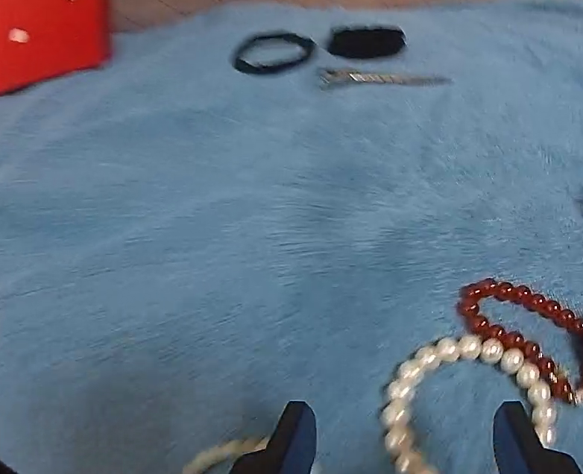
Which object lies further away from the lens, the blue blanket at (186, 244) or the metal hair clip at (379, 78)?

The metal hair clip.

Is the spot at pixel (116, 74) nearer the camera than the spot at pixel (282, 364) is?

Nope.

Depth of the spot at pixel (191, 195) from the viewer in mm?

220 millimeters.

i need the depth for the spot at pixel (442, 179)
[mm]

224 millimeters.

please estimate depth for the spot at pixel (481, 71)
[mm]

296 millimeters.

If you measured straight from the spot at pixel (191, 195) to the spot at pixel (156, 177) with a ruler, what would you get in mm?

27 millimeters.

